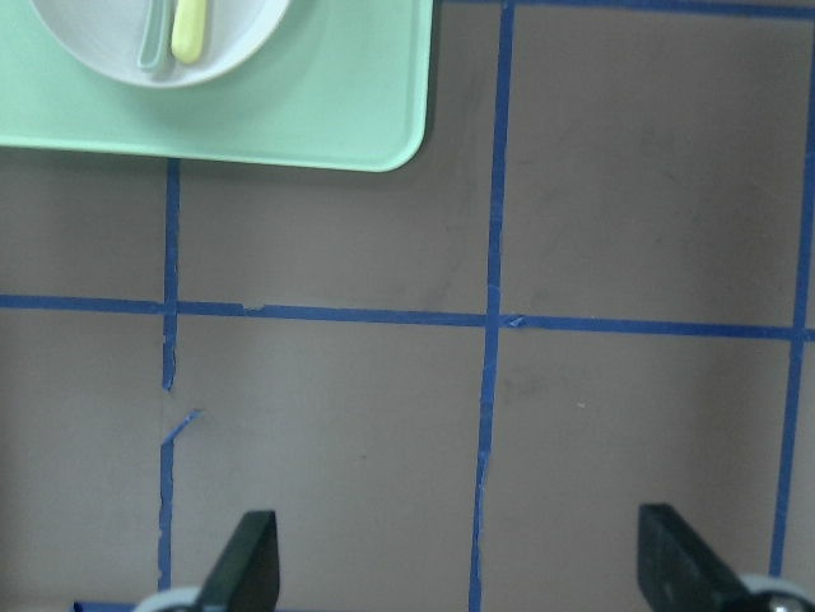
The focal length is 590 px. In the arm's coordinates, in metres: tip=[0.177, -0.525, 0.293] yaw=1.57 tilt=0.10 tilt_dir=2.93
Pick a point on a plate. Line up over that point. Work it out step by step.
Plate: pixel (99, 32)
Spot straight below the gripper: (422, 380)
Gap right in the picture ~ -0.229 m
Gap up in the picture ~ 0.262 m
Picture right, in the arm's axes = (cos(yaw), sin(yaw)) = (cos(1.57), sin(1.57)) = (0.001, 1.000)
Picture up, in the arm's axes = (-sin(yaw), cos(yaw)) = (-1.000, 0.001)
Move = gap right * picture right + gap up * picture up = -0.229 * (0.001, 1.000) + 0.262 * (-1.000, 0.001) = (-0.262, -0.229) m
New position = tip + move = (0.177, -0.525) + (-0.262, -0.229) = (-0.085, -0.754) m
Length of the move = sqrt((-0.262)**2 + (-0.229)**2) = 0.348 m
Lined up already (within 0.02 m)? 0.348 >= 0.02, so no
